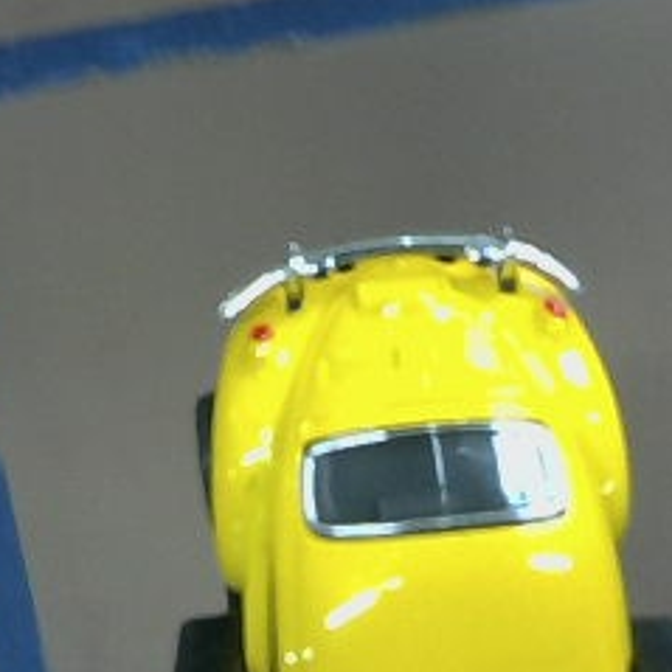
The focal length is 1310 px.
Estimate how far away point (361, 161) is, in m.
0.237
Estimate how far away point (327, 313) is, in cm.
14.6
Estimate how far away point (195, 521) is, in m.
0.239
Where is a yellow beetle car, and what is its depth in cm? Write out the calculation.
Position in the image: (420, 445)
Edge pixels: (222, 572), (616, 564)
Span in the image = sqrt((616 - 222)^2 + (572 - 564)^2) = 394 px
Physical span: about 4.2 cm
Distance = focal length * physical span / span in the image = 1310 * 4.2 / 394 = 14.0 cm
